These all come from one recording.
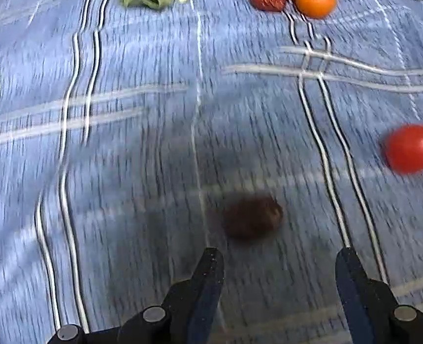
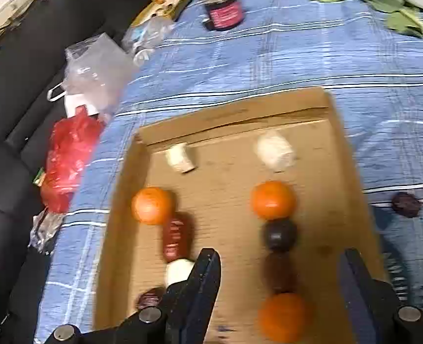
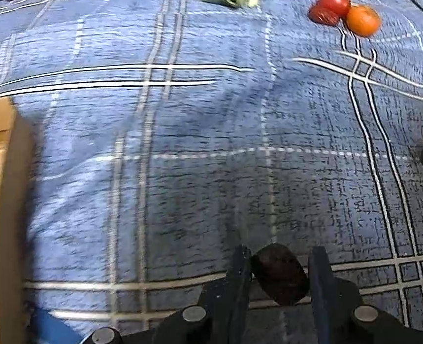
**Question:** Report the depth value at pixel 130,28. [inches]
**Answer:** 9

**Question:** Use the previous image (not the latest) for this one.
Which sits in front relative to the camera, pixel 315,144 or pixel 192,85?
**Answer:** pixel 315,144

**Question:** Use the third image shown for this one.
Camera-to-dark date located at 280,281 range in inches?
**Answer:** 4

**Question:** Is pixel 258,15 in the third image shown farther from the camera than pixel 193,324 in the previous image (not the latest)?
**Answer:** yep

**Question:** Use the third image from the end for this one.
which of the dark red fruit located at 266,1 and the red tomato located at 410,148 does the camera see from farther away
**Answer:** dark red fruit

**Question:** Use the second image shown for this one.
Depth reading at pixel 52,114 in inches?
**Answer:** 38

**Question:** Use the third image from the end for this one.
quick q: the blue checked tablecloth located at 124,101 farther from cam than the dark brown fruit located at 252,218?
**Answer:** yep

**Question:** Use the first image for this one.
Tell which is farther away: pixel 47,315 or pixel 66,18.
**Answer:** pixel 66,18

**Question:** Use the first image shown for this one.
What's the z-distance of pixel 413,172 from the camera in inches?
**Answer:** 6

